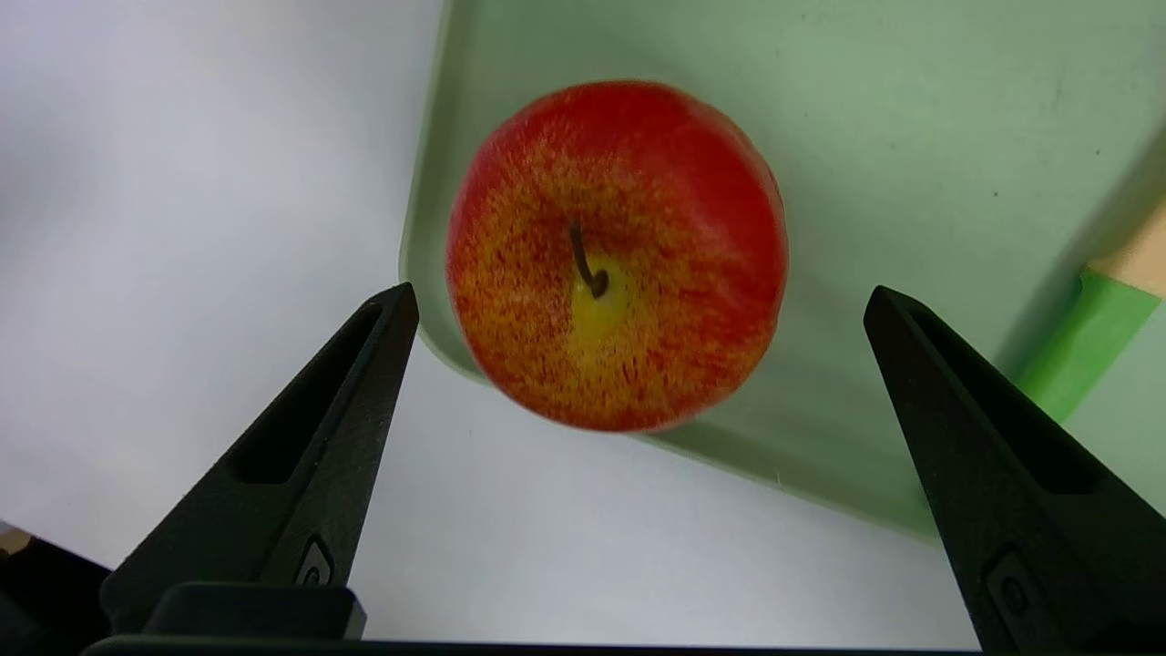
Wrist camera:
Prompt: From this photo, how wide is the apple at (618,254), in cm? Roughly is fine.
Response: 7 cm

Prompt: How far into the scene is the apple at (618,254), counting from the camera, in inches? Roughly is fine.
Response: 5 in

